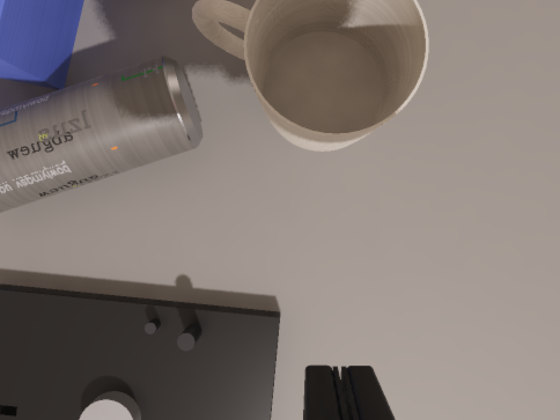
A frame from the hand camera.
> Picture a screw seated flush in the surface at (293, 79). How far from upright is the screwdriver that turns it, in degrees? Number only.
0
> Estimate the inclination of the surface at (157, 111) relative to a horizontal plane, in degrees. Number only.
16
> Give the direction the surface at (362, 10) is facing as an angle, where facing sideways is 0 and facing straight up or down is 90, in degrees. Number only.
2
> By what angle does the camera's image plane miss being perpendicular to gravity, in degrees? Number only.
1
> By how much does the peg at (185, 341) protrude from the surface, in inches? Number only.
0.9
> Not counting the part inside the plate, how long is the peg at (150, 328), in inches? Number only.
0.4
